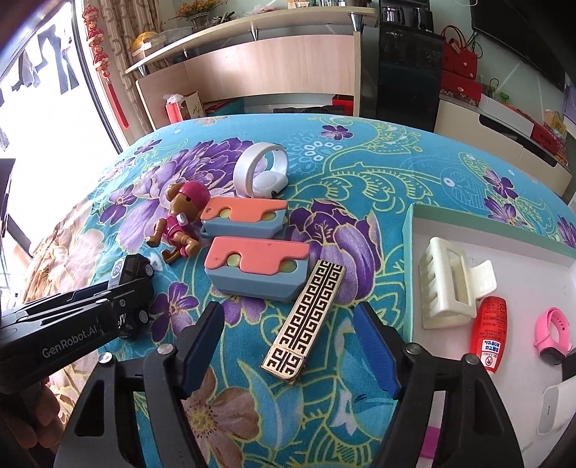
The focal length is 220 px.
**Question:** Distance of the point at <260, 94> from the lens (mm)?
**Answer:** 1219

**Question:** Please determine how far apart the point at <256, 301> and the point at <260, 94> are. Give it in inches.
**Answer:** 59.9

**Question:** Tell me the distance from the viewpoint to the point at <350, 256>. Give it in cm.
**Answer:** 16.0

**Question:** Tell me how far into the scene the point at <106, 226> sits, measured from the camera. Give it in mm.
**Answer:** 215

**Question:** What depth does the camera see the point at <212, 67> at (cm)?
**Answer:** 108.1

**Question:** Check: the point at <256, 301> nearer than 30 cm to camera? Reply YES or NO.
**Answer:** YES

